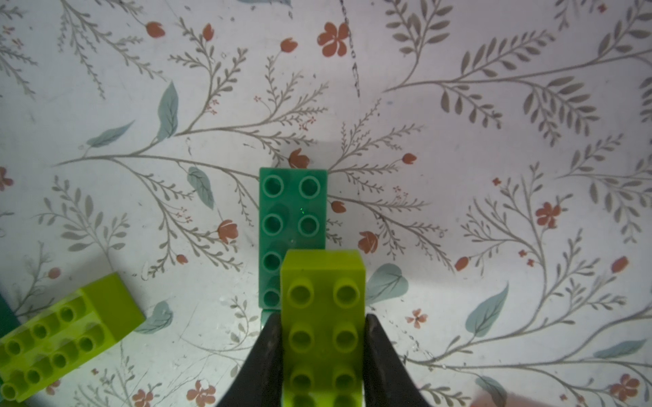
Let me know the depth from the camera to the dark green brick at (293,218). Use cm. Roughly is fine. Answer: about 10 centimeters
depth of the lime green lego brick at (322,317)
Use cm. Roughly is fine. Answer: about 8 centimeters
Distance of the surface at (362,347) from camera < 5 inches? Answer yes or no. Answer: yes
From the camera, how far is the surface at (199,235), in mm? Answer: about 128 millimeters
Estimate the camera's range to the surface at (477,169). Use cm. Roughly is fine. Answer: about 12 centimeters
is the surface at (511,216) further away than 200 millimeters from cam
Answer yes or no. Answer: no
